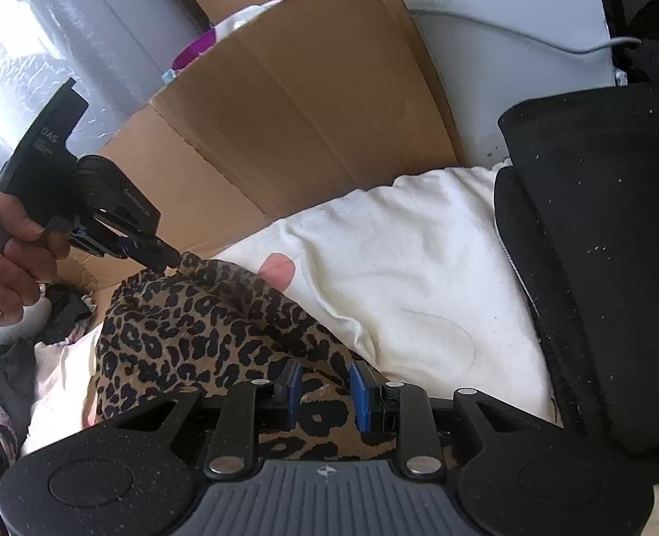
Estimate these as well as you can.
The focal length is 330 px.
From the lens, the leopard-print garment at 188,330 is about 28.7 centimetres away.
The distance of the leopard-print garment at 188,330 from the sheet at 400,262 is about 20.2 centimetres.
Comparing the surface at 336,533 with the surface at 224,69, the object at greater depth is the surface at 224,69.
The estimated depth of the sheet at 400,262 from the camera is 24.9 centimetres.
Depth-wise, of the surface at 330,142 and the surface at 385,42, the nearer is the surface at 385,42.
The distance from the camera to the surface at 226,435 is 6.1 centimetres.
Between the surface at 226,435 and the surface at 475,371, the distance is 15.3 centimetres.
